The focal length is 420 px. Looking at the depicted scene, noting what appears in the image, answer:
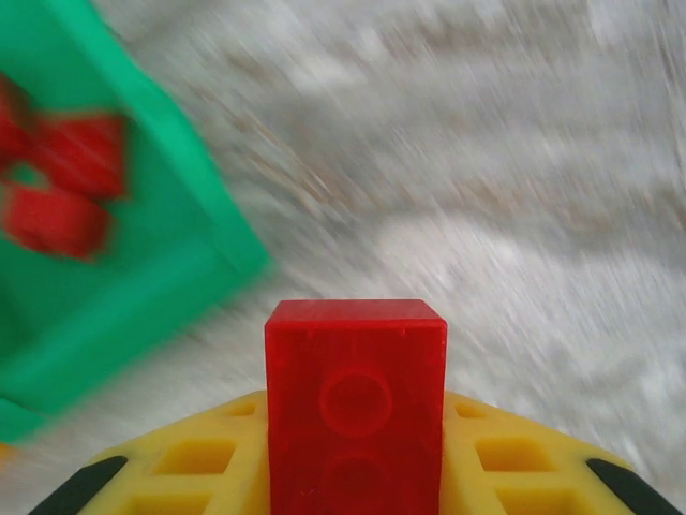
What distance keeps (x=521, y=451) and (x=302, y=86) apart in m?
0.20

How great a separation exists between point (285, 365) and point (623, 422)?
199 millimetres

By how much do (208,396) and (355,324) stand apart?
15.4 cm

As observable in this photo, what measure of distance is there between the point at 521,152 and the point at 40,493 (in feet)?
0.91

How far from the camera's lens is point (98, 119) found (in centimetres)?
19.5

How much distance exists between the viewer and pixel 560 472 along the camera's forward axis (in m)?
0.06

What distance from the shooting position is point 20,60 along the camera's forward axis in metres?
0.20

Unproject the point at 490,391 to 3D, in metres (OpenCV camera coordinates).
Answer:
(0.066, 0.062, 0.196)

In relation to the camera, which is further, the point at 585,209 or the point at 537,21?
the point at 537,21

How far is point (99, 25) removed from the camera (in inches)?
5.51

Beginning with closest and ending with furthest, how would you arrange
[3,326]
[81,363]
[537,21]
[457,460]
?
[457,460] < [81,363] < [3,326] < [537,21]

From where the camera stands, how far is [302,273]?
0.20m

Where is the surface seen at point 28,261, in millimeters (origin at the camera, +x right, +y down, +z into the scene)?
(-153, 1, 199)

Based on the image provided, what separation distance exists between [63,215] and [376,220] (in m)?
0.14

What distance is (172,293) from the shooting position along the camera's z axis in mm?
161

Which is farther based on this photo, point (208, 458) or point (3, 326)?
point (3, 326)

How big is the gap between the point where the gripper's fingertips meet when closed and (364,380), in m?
0.03

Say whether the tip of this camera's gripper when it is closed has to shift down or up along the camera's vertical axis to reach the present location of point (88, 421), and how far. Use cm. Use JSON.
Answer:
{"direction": "down", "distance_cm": 3.9}

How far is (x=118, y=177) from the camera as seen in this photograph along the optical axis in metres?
0.20

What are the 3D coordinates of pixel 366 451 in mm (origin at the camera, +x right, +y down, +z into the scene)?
(3, 30, 66)

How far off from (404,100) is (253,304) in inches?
5.18

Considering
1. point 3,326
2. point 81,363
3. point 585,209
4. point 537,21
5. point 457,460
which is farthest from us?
point 537,21

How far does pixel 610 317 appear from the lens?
203 millimetres

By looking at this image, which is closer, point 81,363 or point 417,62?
point 81,363

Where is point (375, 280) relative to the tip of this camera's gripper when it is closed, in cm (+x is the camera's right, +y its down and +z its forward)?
(1.2, -2.4, 11.1)

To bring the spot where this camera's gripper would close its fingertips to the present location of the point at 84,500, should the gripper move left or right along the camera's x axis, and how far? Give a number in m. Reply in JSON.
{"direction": "left", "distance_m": 0.035}

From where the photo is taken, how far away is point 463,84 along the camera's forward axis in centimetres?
22.6
